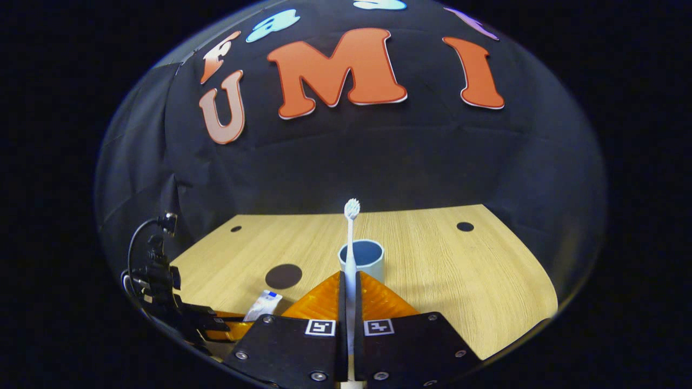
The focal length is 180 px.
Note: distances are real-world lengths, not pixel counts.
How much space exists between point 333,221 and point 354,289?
483mm

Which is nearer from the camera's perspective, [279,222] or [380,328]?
[380,328]

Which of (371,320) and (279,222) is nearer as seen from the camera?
(371,320)

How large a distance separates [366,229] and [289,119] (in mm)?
437

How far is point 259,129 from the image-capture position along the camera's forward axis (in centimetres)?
45.6

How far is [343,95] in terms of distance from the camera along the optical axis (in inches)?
14.57

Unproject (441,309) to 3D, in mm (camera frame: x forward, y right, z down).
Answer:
(207, 163, 216)

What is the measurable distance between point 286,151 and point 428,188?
0.470m

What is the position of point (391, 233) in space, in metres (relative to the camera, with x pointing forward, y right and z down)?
(0.481, 0.128, 0.112)

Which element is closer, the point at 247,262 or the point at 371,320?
the point at 371,320

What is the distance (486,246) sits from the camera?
1.063 feet

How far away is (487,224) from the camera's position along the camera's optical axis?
1.332 feet

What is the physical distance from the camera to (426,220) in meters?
0.512

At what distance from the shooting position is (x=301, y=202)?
631 millimetres

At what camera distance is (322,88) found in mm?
360

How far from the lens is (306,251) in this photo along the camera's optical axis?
17.51 inches

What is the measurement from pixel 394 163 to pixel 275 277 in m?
0.466
